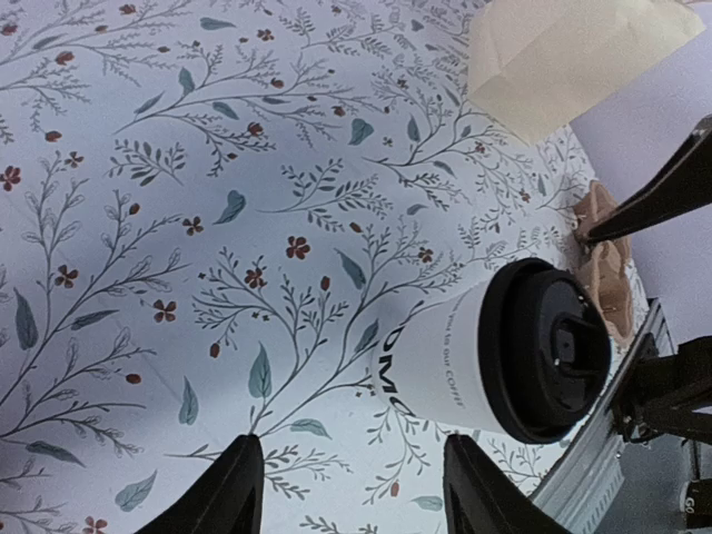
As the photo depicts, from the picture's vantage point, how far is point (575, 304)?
0.518 feet

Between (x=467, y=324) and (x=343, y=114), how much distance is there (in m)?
0.214

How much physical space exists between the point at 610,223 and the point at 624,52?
11.98 inches

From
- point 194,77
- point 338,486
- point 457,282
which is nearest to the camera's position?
point 338,486

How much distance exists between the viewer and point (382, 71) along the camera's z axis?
0.341m

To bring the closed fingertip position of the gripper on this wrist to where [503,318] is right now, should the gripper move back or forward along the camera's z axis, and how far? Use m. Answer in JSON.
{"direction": "forward", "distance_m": 0.051}

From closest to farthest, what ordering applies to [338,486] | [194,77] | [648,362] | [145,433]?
1. [145,433]
2. [338,486]
3. [194,77]
4. [648,362]

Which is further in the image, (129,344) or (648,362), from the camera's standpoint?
(648,362)

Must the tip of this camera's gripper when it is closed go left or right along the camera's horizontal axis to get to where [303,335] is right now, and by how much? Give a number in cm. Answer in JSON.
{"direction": "left", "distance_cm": 3.1}

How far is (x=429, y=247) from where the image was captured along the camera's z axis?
0.297 m

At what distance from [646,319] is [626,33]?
1.466 ft

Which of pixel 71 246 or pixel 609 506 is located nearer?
pixel 71 246

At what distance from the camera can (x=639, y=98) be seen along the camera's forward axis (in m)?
0.462

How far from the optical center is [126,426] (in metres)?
0.164

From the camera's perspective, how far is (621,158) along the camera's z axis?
1.720ft

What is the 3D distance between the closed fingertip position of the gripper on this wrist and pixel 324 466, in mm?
136

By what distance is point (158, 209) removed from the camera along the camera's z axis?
8.18 inches

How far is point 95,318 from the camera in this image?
17.3 centimetres

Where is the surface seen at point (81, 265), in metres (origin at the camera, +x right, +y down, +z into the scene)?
(-0.153, 0.002, 0.177)

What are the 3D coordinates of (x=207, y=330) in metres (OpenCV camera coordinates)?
(-0.082, 0.039, 0.202)

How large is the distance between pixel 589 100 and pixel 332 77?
285 millimetres

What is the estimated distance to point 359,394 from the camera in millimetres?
233

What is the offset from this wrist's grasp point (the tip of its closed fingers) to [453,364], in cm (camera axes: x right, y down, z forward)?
(4.4, -0.6, 6.6)

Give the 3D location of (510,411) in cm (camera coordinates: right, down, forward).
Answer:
(6.2, 5.9, 13.4)

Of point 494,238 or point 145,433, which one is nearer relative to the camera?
point 145,433

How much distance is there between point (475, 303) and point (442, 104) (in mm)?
282

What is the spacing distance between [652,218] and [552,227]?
327 mm
